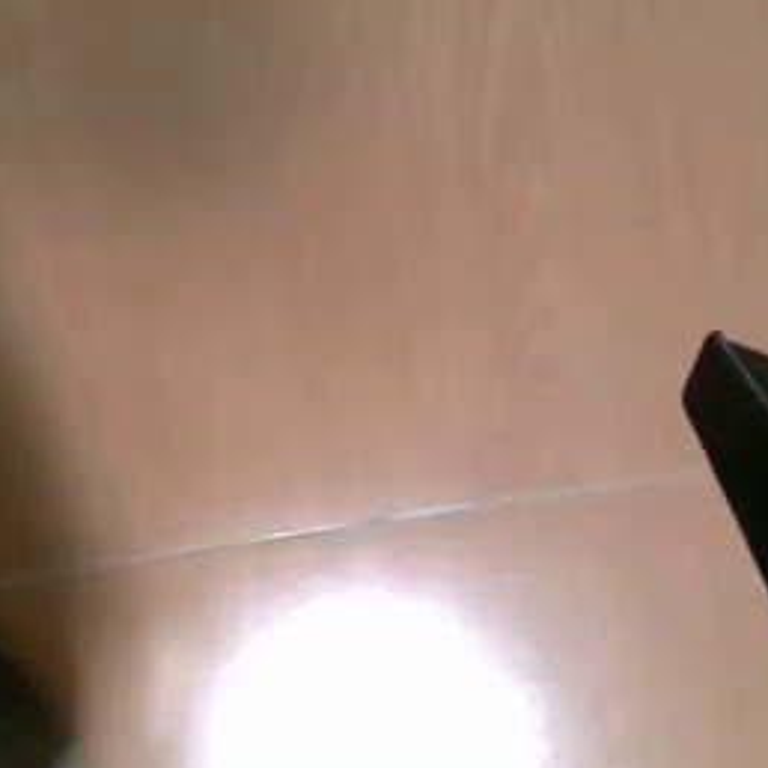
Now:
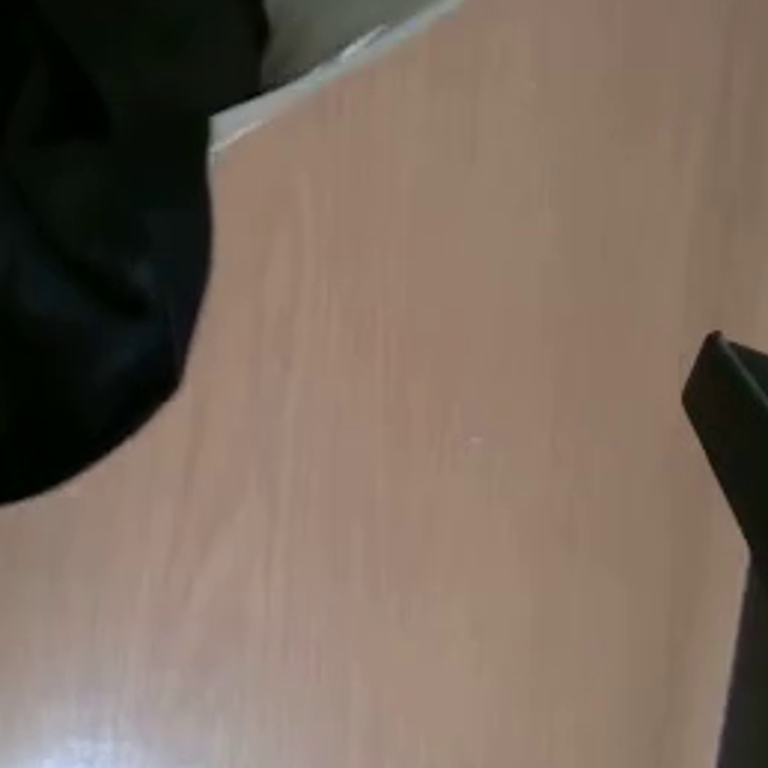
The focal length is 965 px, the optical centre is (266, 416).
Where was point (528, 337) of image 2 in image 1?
out of view
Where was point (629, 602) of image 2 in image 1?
out of view
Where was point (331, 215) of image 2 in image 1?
out of view
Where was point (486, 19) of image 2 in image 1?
out of view
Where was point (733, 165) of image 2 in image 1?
out of view
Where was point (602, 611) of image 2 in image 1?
out of view
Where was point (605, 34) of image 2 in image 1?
out of view
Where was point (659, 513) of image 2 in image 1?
out of view
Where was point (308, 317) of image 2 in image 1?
out of view
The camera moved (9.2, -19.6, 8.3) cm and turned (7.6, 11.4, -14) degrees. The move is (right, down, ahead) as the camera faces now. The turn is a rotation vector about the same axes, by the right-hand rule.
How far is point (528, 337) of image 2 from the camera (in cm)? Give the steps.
Same point in image 1: out of view, so can't triangulate
Depth: about 52.2 cm
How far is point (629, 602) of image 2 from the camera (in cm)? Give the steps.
Same point in image 1: out of view, so can't triangulate
Depth: about 54.3 cm
